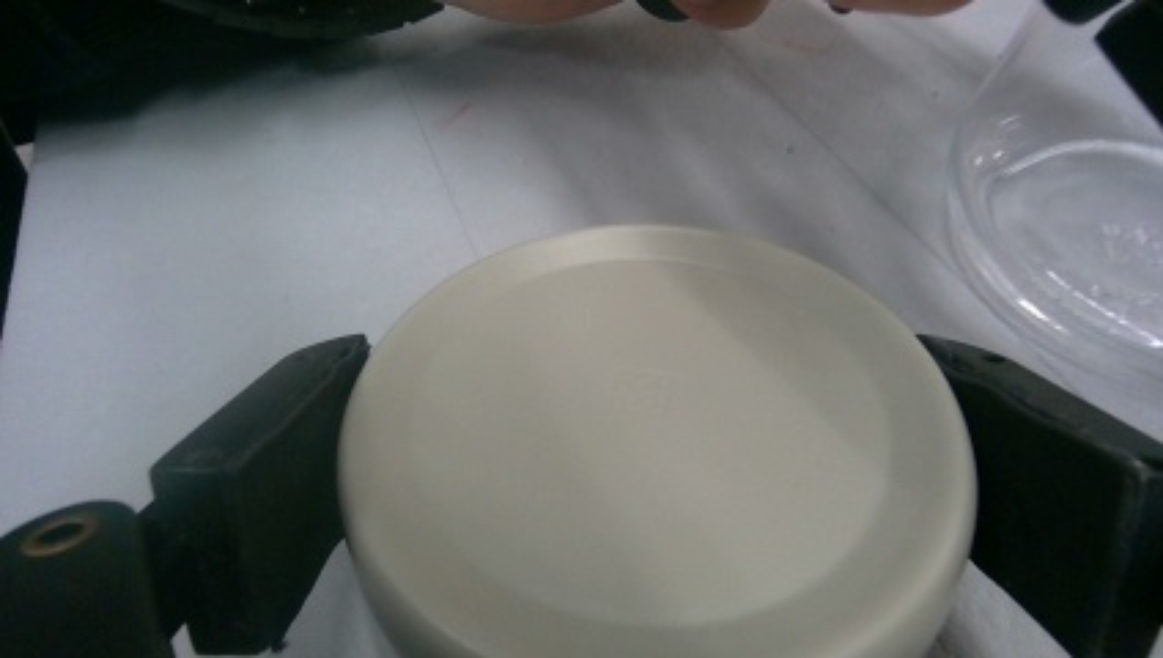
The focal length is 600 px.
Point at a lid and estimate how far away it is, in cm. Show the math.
Pixel: (659, 440)
Edges: (341, 441), (966, 441)
Apparent span = 966 - 341 = 625 px
Real span ≈ 7.3 cm
Depth = focal length · real span / apparent span = 600 · 7.3 / 625 = 7.0 cm
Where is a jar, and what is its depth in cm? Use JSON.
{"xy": [1071, 234], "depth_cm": 13.1}
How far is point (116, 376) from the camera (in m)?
0.13
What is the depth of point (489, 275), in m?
0.09
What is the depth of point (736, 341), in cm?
8.0
